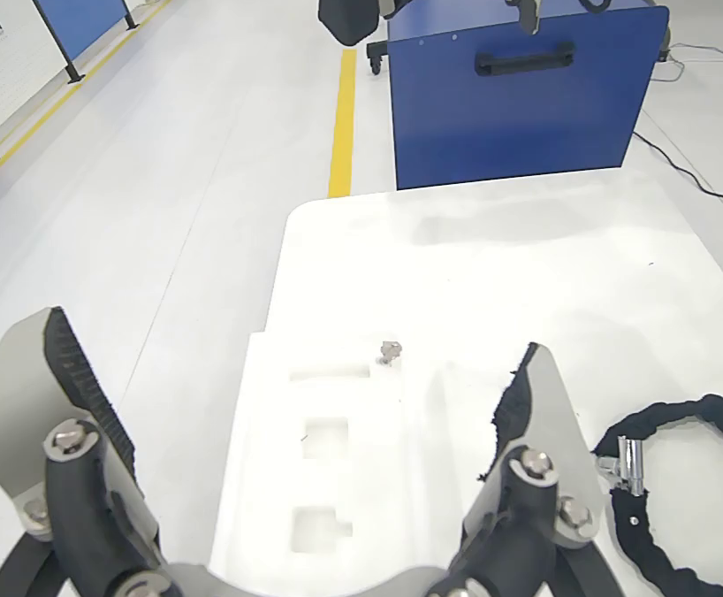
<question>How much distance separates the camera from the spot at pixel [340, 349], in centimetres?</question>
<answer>About 51.6 centimetres</answer>
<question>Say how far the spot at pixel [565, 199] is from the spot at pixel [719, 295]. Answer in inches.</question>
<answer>About 9.9 inches</answer>
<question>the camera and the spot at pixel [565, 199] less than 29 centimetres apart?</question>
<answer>No</answer>
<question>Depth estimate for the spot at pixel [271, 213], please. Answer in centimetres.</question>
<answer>About 179.3 centimetres</answer>
